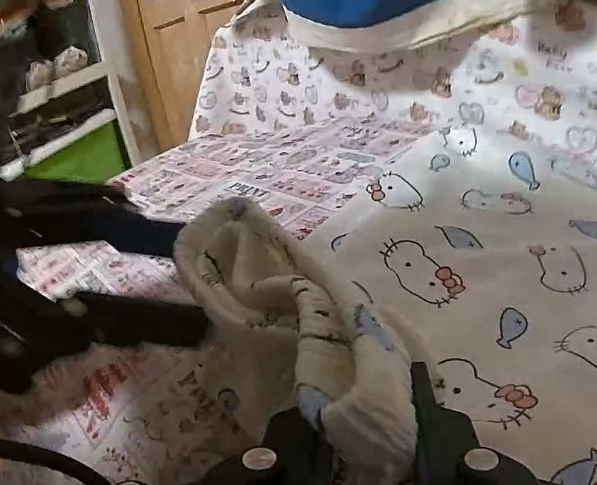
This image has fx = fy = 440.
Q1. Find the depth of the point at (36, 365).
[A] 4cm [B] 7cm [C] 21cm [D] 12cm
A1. D

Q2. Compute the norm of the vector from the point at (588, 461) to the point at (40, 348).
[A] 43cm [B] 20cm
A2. B

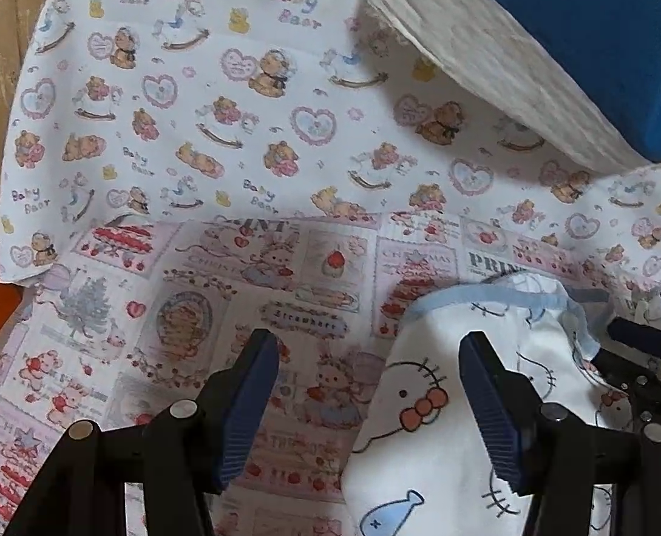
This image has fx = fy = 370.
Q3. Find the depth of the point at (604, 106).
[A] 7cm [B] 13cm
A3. B

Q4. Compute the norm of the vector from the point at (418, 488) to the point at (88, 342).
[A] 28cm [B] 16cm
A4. B

